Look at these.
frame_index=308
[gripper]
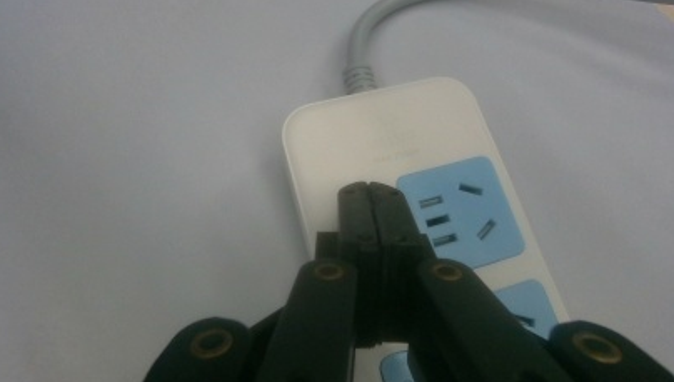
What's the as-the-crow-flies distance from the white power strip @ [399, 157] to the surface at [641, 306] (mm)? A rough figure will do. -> 118
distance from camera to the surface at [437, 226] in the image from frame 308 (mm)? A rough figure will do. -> 114
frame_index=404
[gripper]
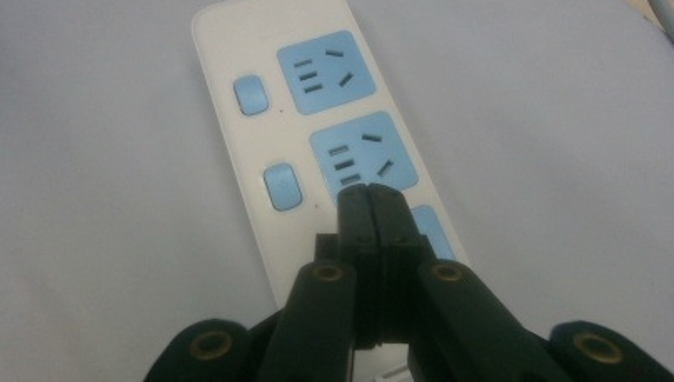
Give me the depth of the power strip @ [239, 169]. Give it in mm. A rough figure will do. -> 140
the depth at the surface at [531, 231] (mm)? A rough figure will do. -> 168
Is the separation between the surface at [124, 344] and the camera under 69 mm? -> no
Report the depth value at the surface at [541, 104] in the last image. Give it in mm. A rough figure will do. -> 188
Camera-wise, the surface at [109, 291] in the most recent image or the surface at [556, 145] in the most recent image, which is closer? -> surface at [109, 291] in the most recent image
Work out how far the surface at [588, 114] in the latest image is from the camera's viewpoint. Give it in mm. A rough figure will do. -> 188
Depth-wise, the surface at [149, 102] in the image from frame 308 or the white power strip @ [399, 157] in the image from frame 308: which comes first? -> white power strip @ [399, 157] in the image from frame 308
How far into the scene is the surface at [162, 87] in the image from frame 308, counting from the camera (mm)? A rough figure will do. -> 152
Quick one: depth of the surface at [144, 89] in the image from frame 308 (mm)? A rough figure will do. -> 150
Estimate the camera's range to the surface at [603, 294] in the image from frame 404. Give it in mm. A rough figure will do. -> 161
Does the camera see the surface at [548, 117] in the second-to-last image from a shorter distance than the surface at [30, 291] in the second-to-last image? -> no
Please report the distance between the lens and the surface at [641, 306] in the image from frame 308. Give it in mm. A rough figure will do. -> 144
